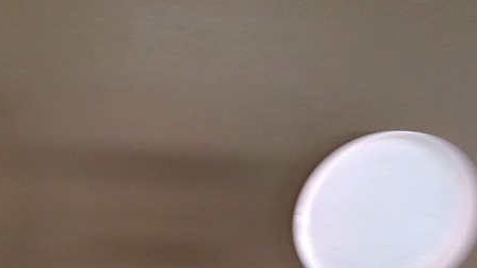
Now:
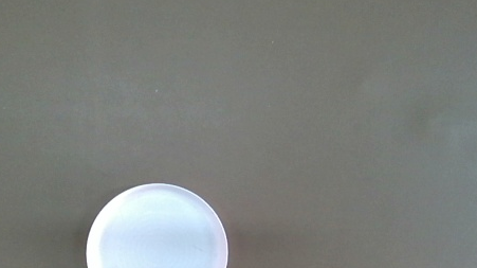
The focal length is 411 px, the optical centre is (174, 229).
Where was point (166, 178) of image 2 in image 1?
[413, 125]
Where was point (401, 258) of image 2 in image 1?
out of view
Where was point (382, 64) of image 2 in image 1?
out of view
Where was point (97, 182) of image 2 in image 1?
[323, 123]
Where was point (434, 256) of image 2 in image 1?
out of view
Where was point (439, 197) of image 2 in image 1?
out of view
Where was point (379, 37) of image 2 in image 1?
out of view
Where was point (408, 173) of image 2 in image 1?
out of view
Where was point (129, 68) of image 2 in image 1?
out of view
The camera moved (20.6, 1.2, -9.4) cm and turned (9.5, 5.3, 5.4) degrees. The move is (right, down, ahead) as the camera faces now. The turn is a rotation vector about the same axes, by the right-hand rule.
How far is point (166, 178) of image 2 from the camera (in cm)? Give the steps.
Same point in image 1: (413, 125)
Lens distortion: small
Without the rotation = (413, 125) rotated by (-9.5, -5.3, -5.4) degrees = (352, 180)
Disparity in x = 352 - 166 = 186 px
Pixels from centre = 352 - 174 = 178 px
Depth = (focal length × move right - pixels from centre × move ahead) / disparity = (411 × 20.6 - 178 × (-9.4)) / 186 = (8466.6 - (-1673.2)) / 186 = 10139.8 / 186 = 54.5 cm
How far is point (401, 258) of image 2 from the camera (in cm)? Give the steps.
Same point in image 1: out of view, so can't triangulate
Estimated depth ≈ 57.3 cm
